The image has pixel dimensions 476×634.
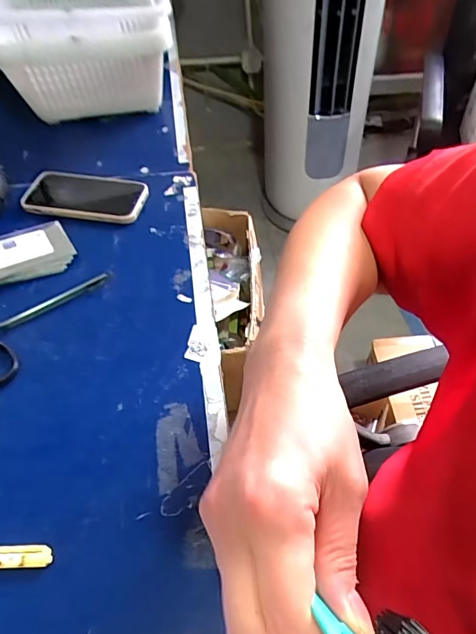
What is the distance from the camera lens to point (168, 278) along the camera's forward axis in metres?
0.555

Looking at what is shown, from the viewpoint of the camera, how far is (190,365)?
1.532 feet

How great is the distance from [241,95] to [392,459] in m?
1.960

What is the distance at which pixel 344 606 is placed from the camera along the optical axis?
14.9 cm

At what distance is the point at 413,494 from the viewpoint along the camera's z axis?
0.327m

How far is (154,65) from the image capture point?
0.758m

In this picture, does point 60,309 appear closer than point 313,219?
No

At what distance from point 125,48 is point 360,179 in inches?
21.33

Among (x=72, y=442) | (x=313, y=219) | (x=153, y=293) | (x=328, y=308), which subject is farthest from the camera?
(x=153, y=293)

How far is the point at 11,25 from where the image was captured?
691 mm

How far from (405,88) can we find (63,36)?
184.9 cm

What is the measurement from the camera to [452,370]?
0.330m

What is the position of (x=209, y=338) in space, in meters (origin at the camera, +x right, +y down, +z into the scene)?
(-0.027, 0.029, 0.489)

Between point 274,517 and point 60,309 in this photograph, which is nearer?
point 274,517

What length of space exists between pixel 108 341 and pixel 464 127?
1.327 meters

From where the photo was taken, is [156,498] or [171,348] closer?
[156,498]

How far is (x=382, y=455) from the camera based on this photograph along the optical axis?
0.648m

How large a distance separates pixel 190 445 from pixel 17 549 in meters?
0.156

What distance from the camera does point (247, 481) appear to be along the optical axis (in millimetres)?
157

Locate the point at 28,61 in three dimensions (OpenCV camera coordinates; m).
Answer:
(-0.286, -0.352, 0.727)

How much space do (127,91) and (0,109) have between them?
0.769 feet

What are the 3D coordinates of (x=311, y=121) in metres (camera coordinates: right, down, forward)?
(0.252, -0.607, 1.461)

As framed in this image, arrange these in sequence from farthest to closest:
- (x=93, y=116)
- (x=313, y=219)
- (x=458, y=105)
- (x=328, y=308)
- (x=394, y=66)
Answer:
(x=394, y=66)
(x=458, y=105)
(x=93, y=116)
(x=313, y=219)
(x=328, y=308)
